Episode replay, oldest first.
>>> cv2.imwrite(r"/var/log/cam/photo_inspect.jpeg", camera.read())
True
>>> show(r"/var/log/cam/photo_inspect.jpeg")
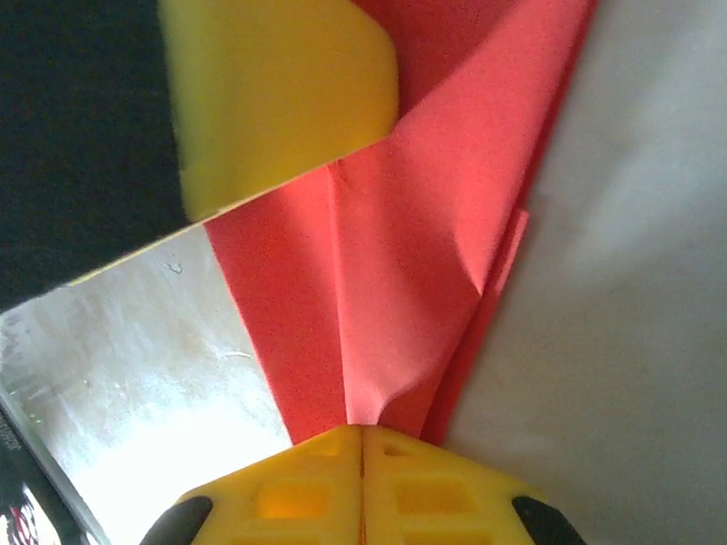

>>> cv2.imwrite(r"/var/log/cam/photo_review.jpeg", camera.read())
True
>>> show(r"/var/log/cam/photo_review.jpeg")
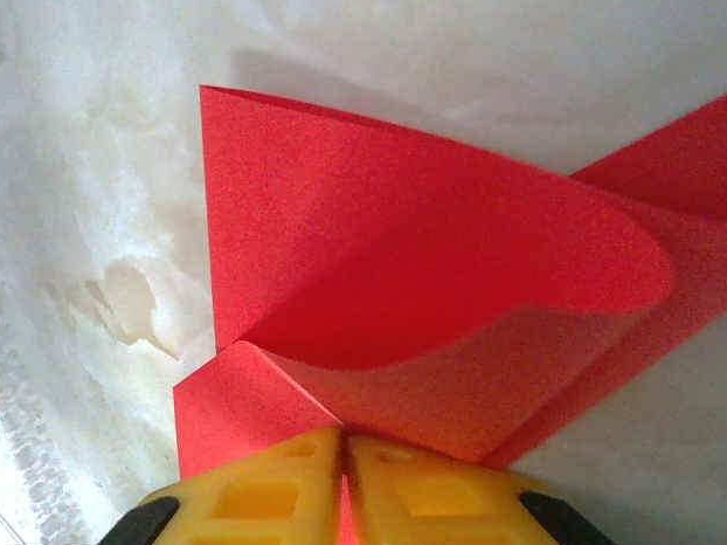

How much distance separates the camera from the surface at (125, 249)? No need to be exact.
roughly 5 inches
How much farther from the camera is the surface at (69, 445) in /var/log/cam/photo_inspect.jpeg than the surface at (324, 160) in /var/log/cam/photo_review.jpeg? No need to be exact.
7 inches
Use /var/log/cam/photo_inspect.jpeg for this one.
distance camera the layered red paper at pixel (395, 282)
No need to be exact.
roughly 3 inches
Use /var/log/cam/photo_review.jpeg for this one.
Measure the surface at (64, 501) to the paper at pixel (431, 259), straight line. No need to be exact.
roughly 12 inches
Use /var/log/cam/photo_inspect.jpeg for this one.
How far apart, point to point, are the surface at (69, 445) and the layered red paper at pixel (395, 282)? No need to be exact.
roughly 9 inches
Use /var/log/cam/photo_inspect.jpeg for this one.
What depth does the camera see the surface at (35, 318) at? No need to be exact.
roughly 9 inches
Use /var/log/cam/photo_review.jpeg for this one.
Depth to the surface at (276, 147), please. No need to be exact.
roughly 3 inches
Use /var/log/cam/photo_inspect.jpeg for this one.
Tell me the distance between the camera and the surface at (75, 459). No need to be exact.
roughly 9 inches
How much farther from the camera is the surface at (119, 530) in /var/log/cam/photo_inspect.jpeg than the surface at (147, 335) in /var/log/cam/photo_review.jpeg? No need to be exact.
4 inches
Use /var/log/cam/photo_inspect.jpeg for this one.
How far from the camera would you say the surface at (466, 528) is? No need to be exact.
roughly 2 inches
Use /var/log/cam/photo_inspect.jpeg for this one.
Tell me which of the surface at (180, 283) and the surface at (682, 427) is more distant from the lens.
the surface at (180, 283)
